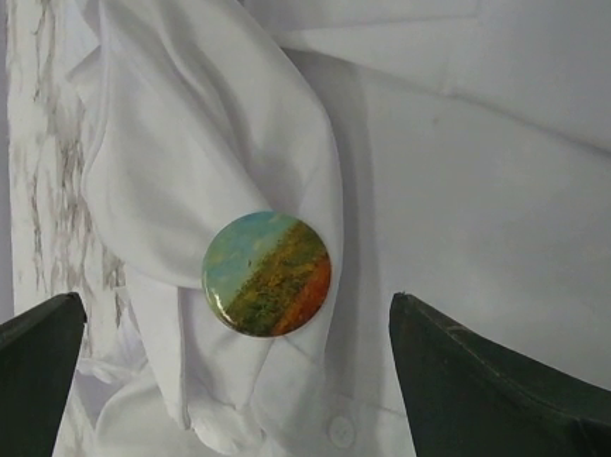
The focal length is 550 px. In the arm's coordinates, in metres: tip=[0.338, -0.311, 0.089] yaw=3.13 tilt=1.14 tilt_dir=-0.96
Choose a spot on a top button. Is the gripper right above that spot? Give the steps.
Top button: at (268, 270)
Going straight down, the gripper lands at: (390, 287)
Offset right in the image ≈ -0.021 m
Offset up in the image ≈ 0.007 m
Image right, in the arm's axes = (cos(yaw), sin(yaw)) = (cos(3.13), sin(3.13)) = (-1.000, 0.012)
Image up, in the arm's axes = (-sin(yaw), cos(yaw)) = (-0.012, -1.000)
Move = offset right · image right + offset up · image up = -0.021 · (-1.000, 0.012) + 0.007 · (-0.012, -1.000) = (0.021, -0.007) m
Target = tip + move = (0.338, -0.311) + (0.021, -0.007) = (0.359, -0.318) m
Distance to move = √(0.021² + (-0.007)²) = 0.022 m
Lined up (within 0.02 m)? 0.022 ≥ 0.02, so no
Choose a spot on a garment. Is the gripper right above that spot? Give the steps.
Garment: at (559, 248)
Going straight down, the gripper lands at: (390, 287)
Offset right in the image ≈ 0.055 m
Offset up in the image ≈ 0.016 m
Image right, in the arm's axes = (cos(yaw), sin(yaw)) = (cos(3.13), sin(3.13)) = (-1.000, 0.012)
Image up, in the arm's axes = (-sin(yaw), cos(yaw)) = (-0.012, -1.000)
Move = offset right · image right + offset up · image up = 0.055 · (-1.000, 0.012) + 0.016 · (-0.012, -1.000) = (-0.055, -0.015) m
Target = tip + move = (0.338, -0.311) + (-0.055, -0.015) = (0.283, -0.326) m
Distance to move = √((-0.055)² + (-0.015)²) = 0.057 m
Lined up (within 0.02 m)? 0.057 ≥ 0.02, so no
